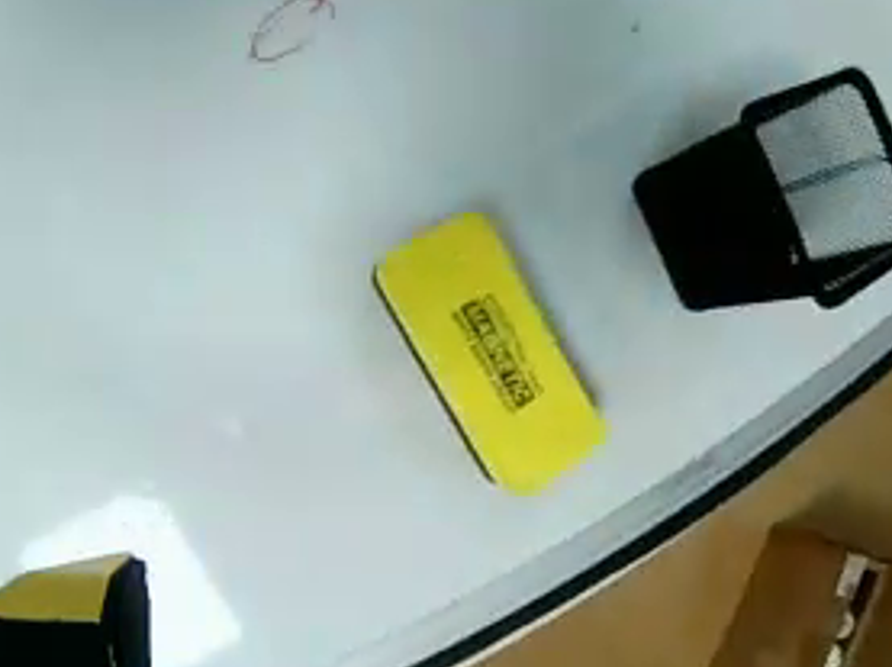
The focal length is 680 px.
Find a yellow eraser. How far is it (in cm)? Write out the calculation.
Location: (462, 304)
Opposite edges: (422, 233), (557, 475)
Apparent size = √((557 − 422)² + (475 − 233)²) = 277 px
Real size ≈ 10.9 cm
Depth = focal length × real size ÷ apparent size = 680 × 10.9 ÷ 277 = 26.8 cm
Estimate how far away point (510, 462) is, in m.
0.258
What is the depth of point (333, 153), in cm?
27.5
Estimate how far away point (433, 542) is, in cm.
27.0
